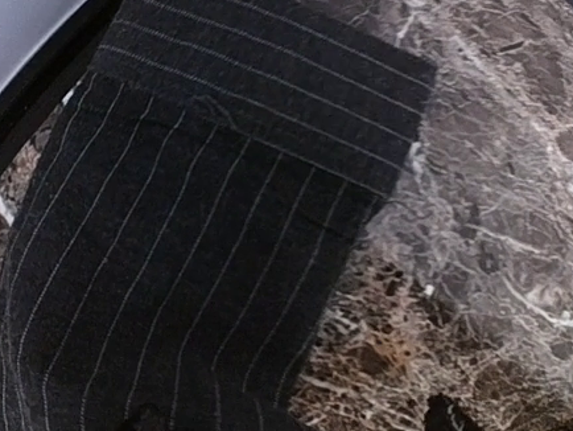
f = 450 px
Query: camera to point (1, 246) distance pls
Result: ~133mm
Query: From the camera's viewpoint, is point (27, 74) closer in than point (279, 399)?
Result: no
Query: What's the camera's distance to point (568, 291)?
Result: ~161mm
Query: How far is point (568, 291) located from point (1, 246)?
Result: ~216mm
